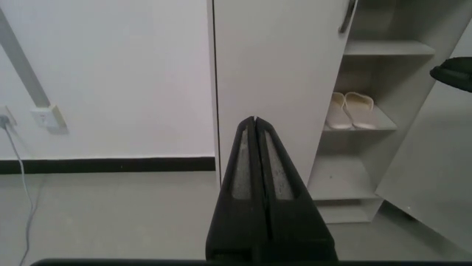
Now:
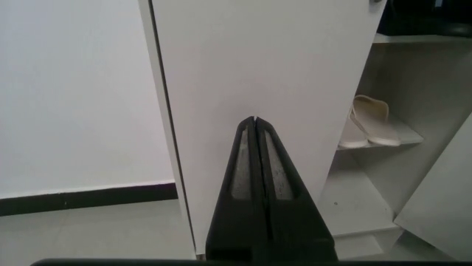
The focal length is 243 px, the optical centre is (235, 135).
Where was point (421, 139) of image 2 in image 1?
[395, 127]
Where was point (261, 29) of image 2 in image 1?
[277, 48]
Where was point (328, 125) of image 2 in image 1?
[318, 108]
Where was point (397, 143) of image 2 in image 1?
[374, 127]
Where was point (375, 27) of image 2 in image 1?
[342, 49]
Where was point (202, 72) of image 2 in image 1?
[242, 70]
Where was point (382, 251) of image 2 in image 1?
[367, 219]
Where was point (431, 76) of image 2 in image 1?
[403, 79]
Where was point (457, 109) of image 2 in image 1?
[416, 103]
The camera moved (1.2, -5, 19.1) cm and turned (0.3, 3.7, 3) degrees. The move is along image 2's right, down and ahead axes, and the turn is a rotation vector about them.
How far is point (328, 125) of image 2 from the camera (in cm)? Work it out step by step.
Same point in image 1: (318, 108)
Lens distortion: small
With the camera's turn undone = (318, 108) rotated by (-0.3, -3.7, -3) degrees = (299, 106)
Disparity in x = 299 - 328 = -29 px
Pixels from centre = 299 - 235 = 64 px
Depth = (focal length × move right - pixels from centre × move ahead) / disparity = (243 × 1.2 - 64 × 19.1) / (-29) = (291.6 - 1222.4) / (-29) = -930.8 / (-29) = 32.1 cm
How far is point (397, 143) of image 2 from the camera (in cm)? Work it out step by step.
Same point in image 1: (374, 127)
Lens distortion: small
With the camera's turn undone = (374, 127) rotated by (-0.3, -3.7, -3) degrees = (353, 122)
Disparity in x = 353 - 397 = -44 px
Pixels from centre = 353 - 235 = 118 px
Depth = (focal length × move right - pixels from centre × move ahead) / disparity = (243 × 1.2 - 118 × 19.1) / (-44) = (291.6 - 2253.8) / (-44) = -1962.2 / (-44) = 44.6 cm
